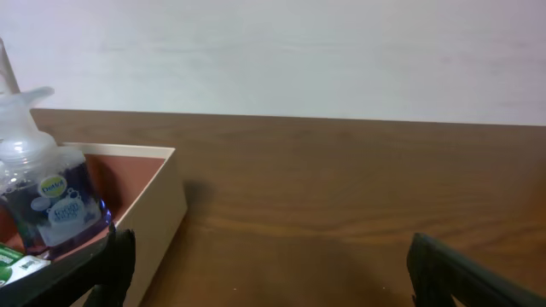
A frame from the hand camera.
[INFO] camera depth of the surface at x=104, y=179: 34.5 cm.
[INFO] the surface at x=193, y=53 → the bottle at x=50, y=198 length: 39.3 cm.
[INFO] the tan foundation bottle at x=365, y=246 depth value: Tan foundation bottle not visible.
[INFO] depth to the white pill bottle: White pill bottle not found.
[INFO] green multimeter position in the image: Not found.
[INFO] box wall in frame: Yes.
